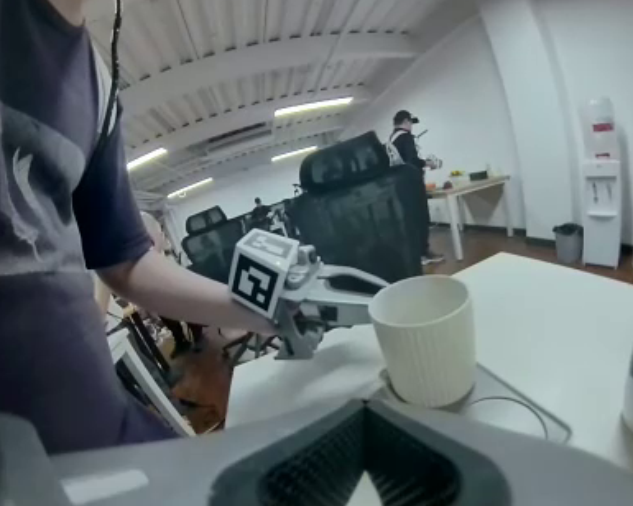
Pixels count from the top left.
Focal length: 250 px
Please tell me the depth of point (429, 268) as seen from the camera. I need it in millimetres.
2195 millimetres.
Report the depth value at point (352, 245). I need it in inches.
33.6 inches.
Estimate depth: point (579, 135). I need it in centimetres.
113.6 centimetres.
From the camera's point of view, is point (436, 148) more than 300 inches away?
No.
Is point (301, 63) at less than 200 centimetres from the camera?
No.
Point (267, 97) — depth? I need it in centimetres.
355.0 centimetres.
